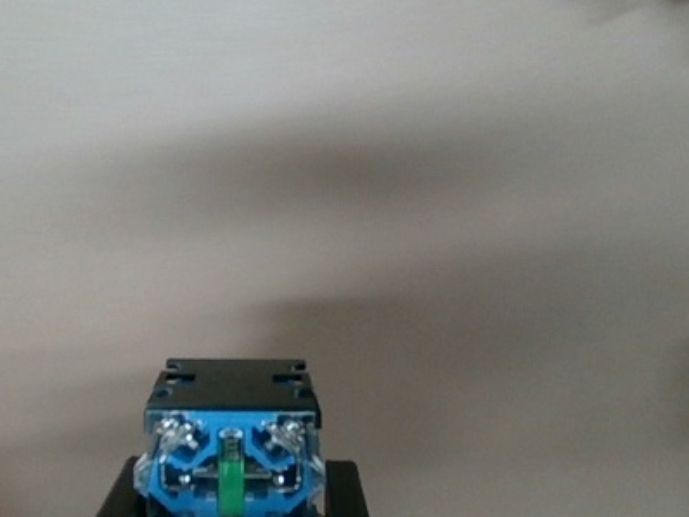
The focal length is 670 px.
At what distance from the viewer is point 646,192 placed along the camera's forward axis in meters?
0.23

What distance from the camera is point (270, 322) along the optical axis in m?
0.22

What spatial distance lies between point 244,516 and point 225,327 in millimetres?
97

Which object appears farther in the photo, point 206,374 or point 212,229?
point 212,229

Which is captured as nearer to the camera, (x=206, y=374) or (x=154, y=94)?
(x=206, y=374)

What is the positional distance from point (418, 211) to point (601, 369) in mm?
86

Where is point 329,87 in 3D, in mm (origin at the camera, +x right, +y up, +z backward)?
(-5, 53, -206)

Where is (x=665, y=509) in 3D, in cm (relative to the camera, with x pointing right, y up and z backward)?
(11.6, -9.1, -25.7)

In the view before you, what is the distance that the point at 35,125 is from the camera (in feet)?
0.66

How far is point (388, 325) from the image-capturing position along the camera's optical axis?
0.23 metres

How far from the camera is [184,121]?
0.669 ft

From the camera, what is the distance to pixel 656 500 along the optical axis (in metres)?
0.26

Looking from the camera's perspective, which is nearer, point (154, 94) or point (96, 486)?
point (154, 94)

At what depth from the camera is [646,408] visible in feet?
0.80

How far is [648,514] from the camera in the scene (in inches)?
10.11

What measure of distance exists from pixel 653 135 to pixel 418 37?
82 mm

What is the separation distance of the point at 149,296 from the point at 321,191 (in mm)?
66

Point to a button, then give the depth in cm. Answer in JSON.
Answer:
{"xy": [232, 464], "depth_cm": 13.1}
